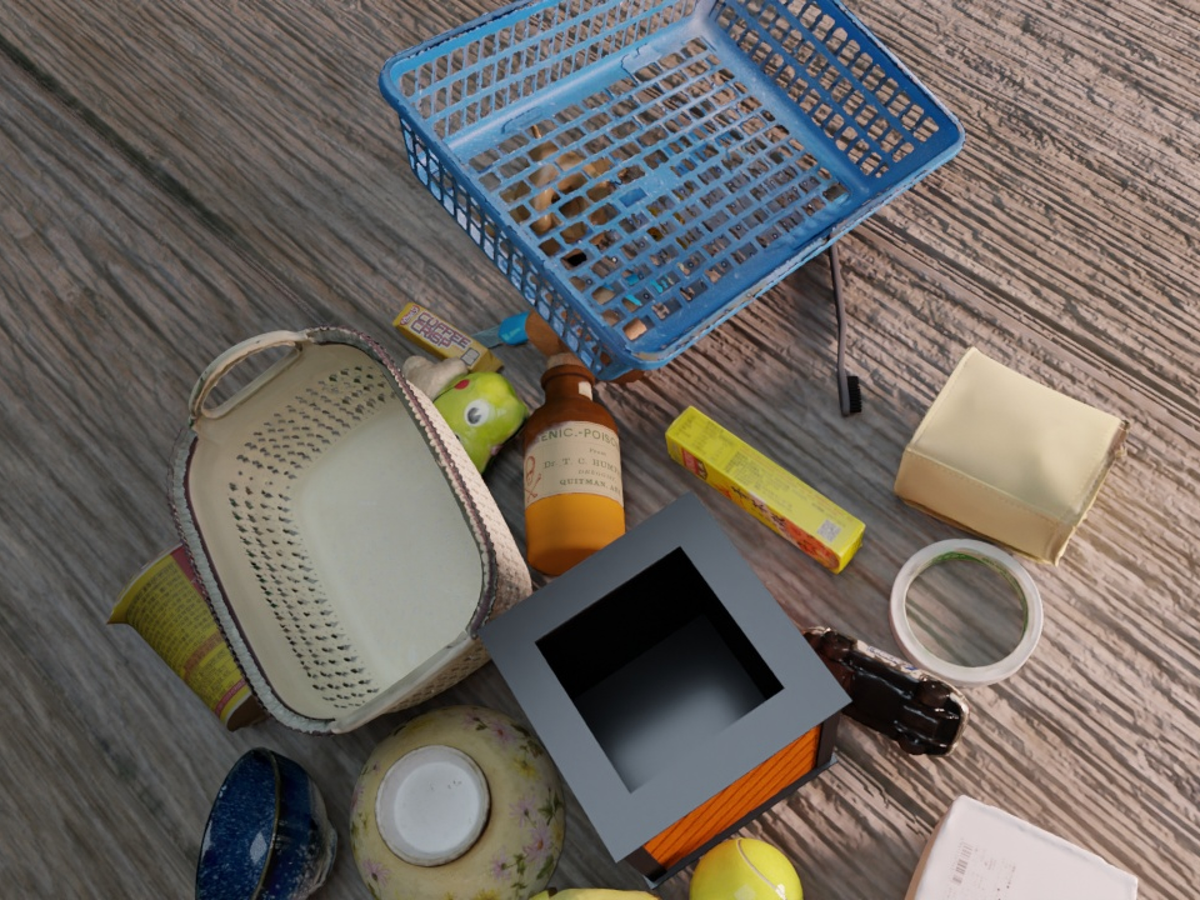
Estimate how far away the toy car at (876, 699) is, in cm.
71.4
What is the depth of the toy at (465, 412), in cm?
84.5
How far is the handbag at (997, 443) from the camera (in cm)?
74.5
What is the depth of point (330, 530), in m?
0.67
